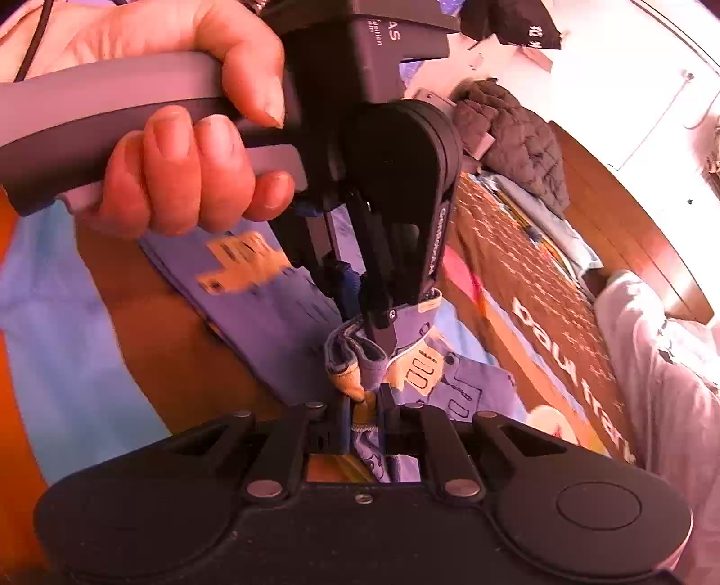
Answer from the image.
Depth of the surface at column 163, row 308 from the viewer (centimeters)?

about 14.8 centimeters

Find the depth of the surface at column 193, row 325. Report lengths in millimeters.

about 154 millimeters

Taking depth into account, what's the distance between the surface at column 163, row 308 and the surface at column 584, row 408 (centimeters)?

about 55.4 centimeters

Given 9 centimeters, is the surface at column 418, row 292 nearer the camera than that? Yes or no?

no

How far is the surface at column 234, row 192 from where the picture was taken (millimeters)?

about 100 millimeters

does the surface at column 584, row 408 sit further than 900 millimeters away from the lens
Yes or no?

no

